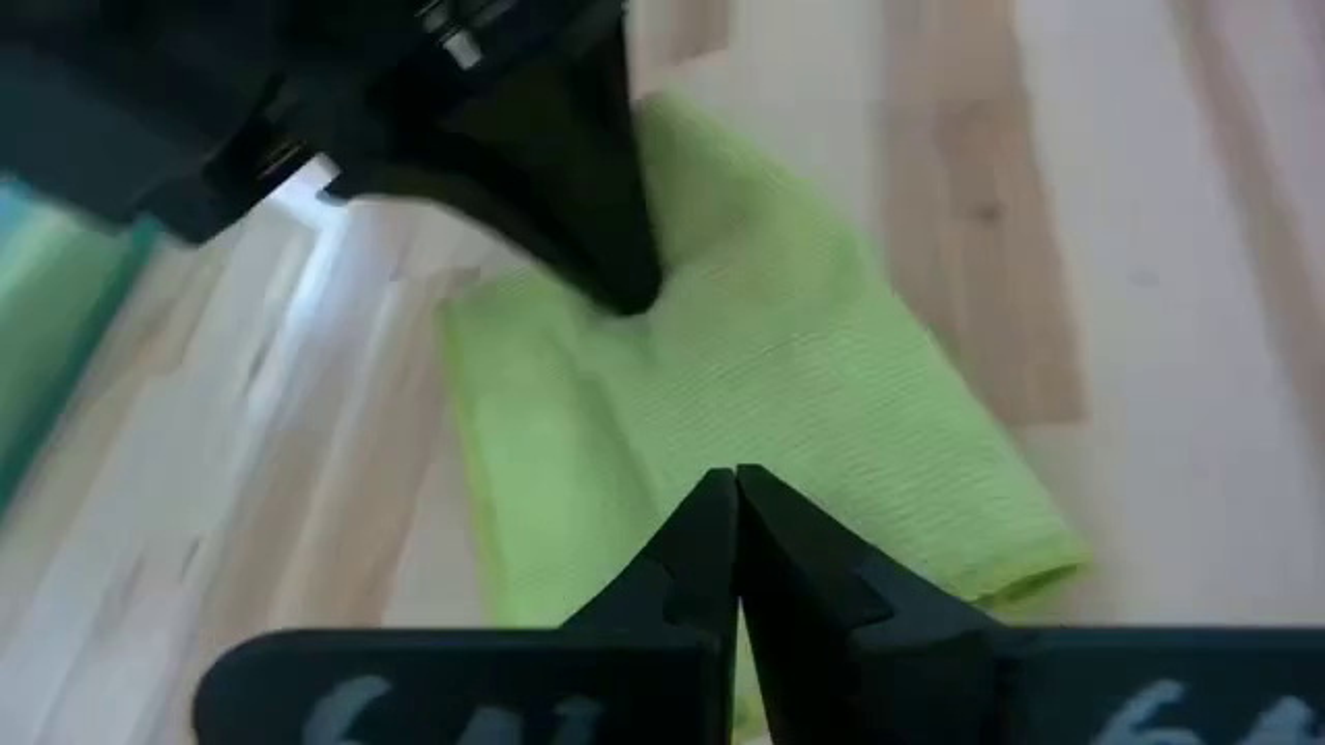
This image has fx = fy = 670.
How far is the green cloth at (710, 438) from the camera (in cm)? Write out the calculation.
Real size ≈ 12.2 cm
Edge pixels: (486, 595), (901, 306)
Size in the image = √((901 - 486)² + (595 - 306)²) = 506 px
Distance = focal length · real size / size in the image = 670 · 12.2 / 506 = 16.2 cm
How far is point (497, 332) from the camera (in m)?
0.203
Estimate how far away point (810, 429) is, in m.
0.143
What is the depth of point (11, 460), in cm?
28.8
